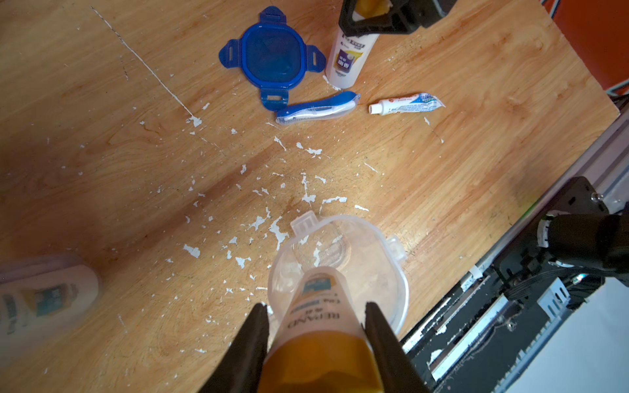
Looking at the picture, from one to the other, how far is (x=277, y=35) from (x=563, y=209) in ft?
1.515

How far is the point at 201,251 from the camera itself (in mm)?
247

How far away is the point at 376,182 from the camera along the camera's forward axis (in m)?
0.286

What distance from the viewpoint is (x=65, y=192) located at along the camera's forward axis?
0.234m

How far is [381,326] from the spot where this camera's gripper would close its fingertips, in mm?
28

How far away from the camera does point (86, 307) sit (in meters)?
0.219

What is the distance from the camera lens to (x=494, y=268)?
0.299m

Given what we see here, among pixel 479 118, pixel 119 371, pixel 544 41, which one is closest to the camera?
pixel 119 371

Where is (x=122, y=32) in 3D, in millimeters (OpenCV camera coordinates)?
(-233, -175, 261)

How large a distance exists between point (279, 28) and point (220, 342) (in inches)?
14.01

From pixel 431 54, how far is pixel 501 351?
38.8 cm

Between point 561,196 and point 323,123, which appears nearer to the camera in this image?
point 323,123

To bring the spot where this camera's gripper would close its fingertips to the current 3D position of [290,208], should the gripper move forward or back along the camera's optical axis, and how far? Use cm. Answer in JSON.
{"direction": "forward", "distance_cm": 17.1}

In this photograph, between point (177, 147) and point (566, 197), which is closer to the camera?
point (177, 147)

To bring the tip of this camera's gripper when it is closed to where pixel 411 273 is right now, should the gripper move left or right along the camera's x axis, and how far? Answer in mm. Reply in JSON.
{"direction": "right", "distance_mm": 118}

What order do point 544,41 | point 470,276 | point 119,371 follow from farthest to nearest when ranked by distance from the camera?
point 544,41 > point 470,276 > point 119,371

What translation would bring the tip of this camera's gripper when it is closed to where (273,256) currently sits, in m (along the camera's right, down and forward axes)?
(-0.053, 0.022, 0.162)

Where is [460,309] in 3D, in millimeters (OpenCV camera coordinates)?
(184, 144, 285)

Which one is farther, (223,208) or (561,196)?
(561,196)

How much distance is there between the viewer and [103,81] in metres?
0.252

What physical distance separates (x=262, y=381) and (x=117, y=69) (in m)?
0.341

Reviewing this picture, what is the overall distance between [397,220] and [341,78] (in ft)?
0.597

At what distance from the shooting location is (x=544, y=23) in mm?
357

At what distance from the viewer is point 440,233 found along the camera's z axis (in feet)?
0.951

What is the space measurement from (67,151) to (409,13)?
1.169 ft

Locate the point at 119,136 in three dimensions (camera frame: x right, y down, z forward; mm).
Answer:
(-224, -56, 248)

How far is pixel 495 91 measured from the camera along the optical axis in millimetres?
328
